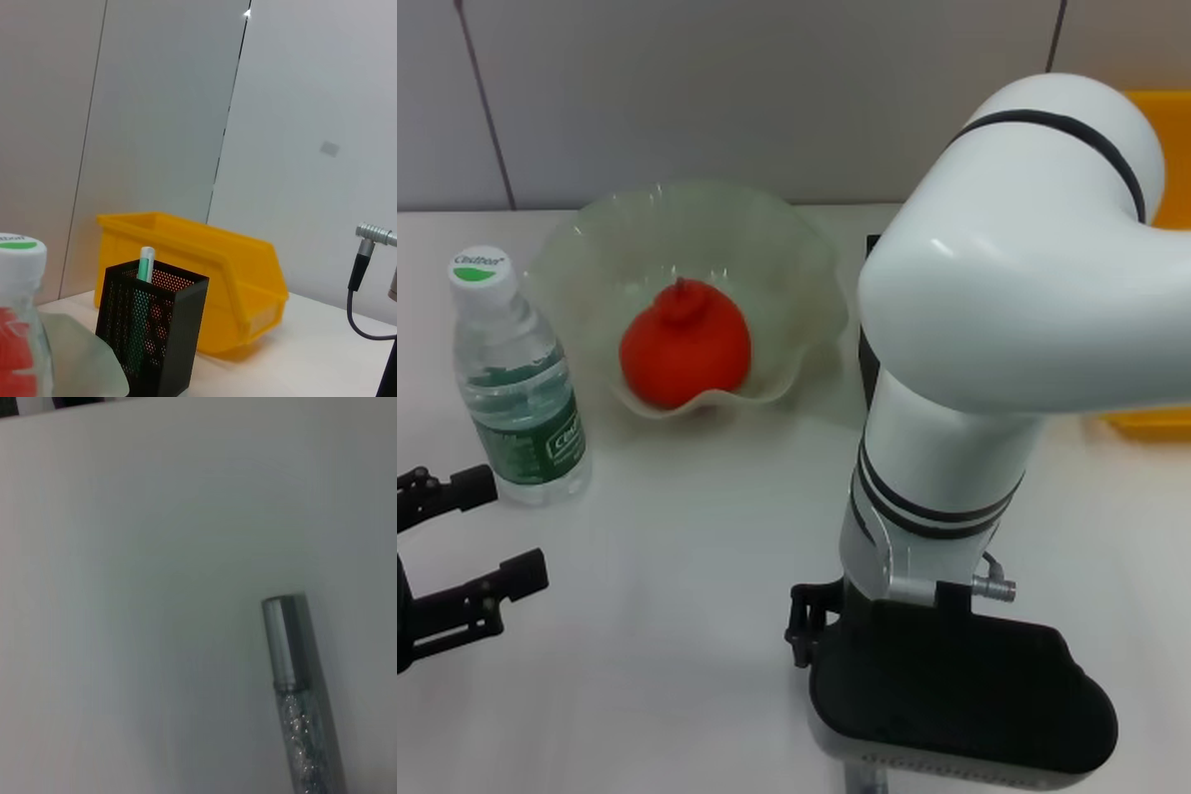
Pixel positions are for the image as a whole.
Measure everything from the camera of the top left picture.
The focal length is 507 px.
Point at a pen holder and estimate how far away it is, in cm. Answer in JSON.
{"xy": [152, 336], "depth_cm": 43.0}
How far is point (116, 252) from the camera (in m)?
0.626
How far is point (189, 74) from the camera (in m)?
0.826
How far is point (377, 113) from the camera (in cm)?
87.7
